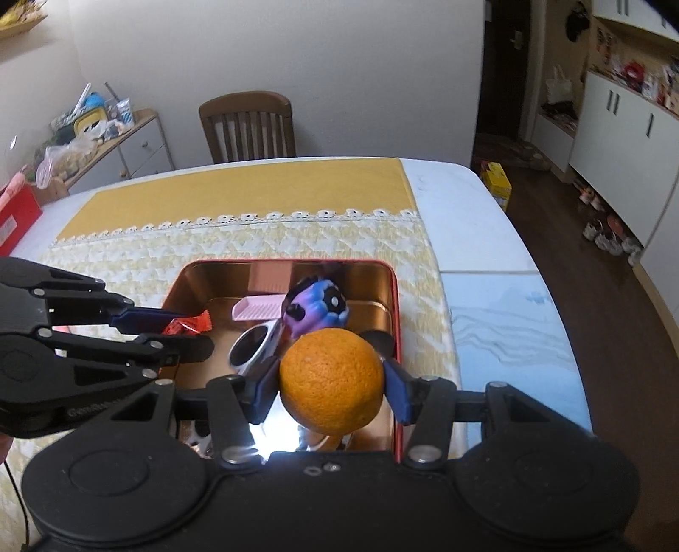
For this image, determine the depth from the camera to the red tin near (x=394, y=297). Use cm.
22.0 cm

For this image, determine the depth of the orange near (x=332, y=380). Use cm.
11.7 cm

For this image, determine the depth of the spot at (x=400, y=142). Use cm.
114.9 cm

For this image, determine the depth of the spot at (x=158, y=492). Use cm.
4.0 cm

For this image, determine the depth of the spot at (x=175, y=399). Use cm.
7.9 cm

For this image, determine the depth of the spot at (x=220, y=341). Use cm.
27.5 cm

